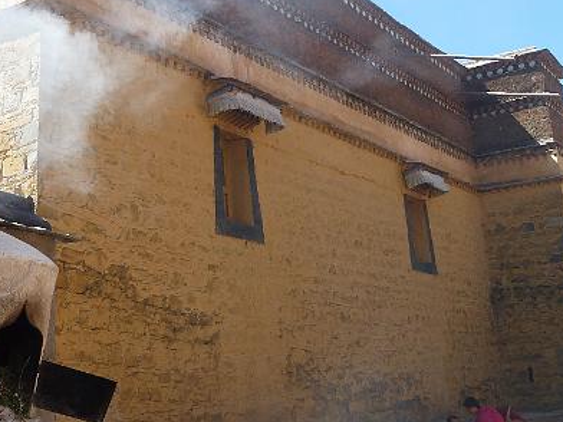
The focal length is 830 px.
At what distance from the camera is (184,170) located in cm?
1059

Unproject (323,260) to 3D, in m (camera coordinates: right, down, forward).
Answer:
(0.66, 0.78, 13.30)

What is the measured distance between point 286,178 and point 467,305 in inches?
273

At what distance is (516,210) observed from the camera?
775 inches

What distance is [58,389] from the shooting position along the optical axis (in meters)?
4.58

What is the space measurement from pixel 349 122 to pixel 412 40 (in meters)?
4.32

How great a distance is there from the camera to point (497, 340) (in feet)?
62.9

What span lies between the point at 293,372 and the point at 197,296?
2373 millimetres

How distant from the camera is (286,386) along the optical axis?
1175cm

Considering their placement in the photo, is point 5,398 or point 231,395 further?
point 231,395

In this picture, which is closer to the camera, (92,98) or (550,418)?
(92,98)

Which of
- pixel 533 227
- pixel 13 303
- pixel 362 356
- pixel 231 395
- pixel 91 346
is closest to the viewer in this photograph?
pixel 13 303

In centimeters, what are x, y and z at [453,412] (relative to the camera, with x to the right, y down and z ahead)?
(323, 384, 1634)

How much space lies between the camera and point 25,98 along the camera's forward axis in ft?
29.0

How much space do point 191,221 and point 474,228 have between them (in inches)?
409

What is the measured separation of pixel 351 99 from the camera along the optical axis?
1507cm

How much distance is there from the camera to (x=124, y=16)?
9.98 meters

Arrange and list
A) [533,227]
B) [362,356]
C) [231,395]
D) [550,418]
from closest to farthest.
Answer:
[231,395]
[362,356]
[550,418]
[533,227]

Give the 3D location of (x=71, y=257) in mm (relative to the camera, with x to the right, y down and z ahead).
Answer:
(-2213, 494, 8529)

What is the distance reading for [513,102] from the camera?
67.2 feet

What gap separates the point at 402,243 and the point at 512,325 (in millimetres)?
4858

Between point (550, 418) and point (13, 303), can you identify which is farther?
point (550, 418)

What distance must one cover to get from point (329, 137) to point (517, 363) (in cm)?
797
